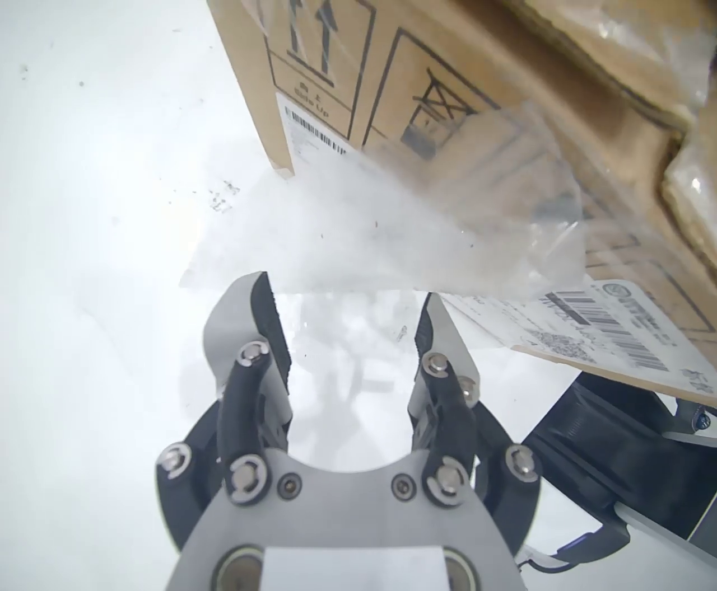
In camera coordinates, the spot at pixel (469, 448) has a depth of 66 millimetres.
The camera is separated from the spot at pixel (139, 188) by 187 millimetres.
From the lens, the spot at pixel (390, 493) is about 59 millimetres away.
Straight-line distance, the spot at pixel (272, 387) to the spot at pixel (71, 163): 241 millimetres.
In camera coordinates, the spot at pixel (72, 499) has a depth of 187 millimetres.
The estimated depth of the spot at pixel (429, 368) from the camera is 87 millimetres.
